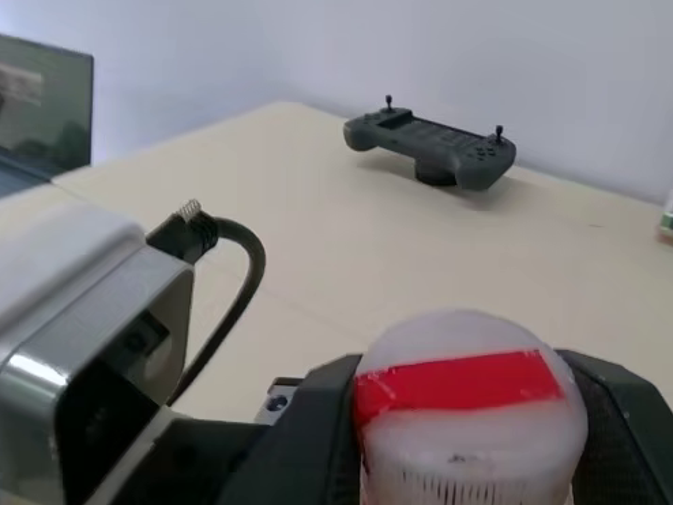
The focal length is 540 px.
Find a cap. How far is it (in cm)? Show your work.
Location: (458, 403)
Opposite edges: (365, 458), (578, 458)
Span in pixels = 578 - 365 = 213 px
True span: about 3.0 cm
Distance from the camera = focal length * true span / span in pixels = 540 * 3.0 / 213 = 7.6 cm
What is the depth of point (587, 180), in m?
0.660
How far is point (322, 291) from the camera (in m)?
0.464
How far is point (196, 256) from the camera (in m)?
0.136
